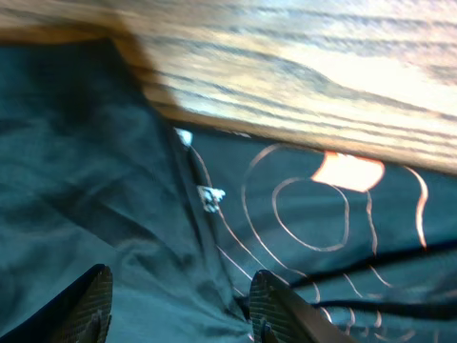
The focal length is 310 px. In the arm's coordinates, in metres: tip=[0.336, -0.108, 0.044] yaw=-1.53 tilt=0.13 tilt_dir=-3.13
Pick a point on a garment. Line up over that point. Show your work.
Garment: at (42, 176)
Going straight down, the gripper lands at: (182, 194)
Gap right in the picture ≈ -0.058 m
Gap up in the picture ≈ 0.009 m
Picture right, in the arm's axes = (cos(yaw), sin(yaw)) = (cos(-1.53), sin(-1.53)) = (0.041, -0.999)
Picture up, in the arm's axes = (-sin(yaw), cos(yaw)) = (0.999, 0.041)
Move = gap right × picture right + gap up × picture up = -0.058 × (0.041, -0.999) + 0.009 × (0.999, 0.041) = (0.007, 0.058) m
Goal = tip + move = (0.336, -0.108) + (0.007, 0.058) = (0.343, -0.050) m
Length of the move = √(0.007² + 0.058²) = 0.058 m
Already lined up (within 0.02 m)? 0.058 ≥ 0.02, so no
